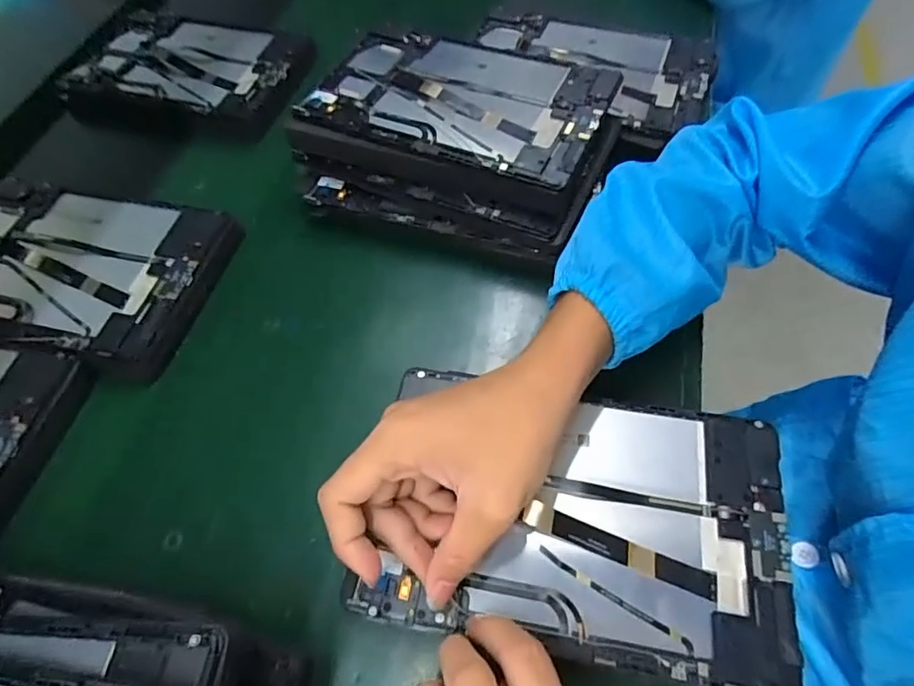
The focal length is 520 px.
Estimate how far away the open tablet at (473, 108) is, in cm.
43.5
